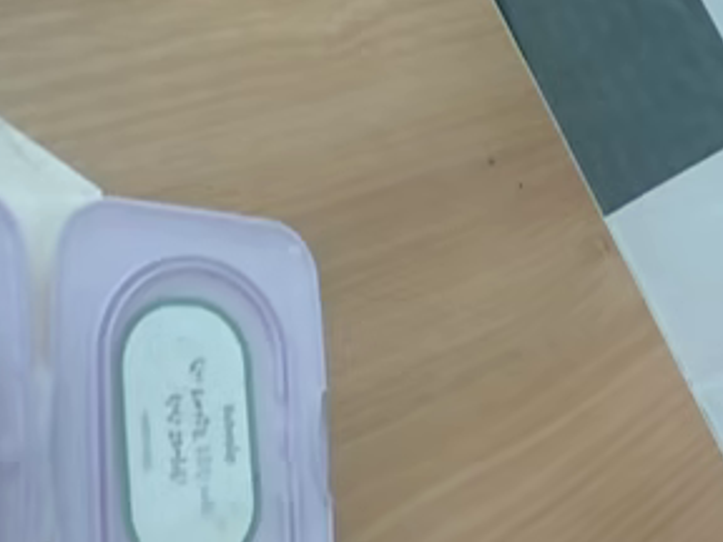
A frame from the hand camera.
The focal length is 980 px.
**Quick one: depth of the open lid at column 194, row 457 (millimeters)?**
The open lid at column 194, row 457 sits about 222 mm away.

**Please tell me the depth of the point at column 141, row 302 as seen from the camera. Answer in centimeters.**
It's about 22.2 cm away.

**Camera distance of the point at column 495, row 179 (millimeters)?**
Maybe 383 mm.

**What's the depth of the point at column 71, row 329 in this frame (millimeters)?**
213 mm, roughly.

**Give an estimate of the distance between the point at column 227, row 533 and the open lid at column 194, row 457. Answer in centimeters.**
I'd say 1.9 cm.

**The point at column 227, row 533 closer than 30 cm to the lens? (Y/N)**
Y

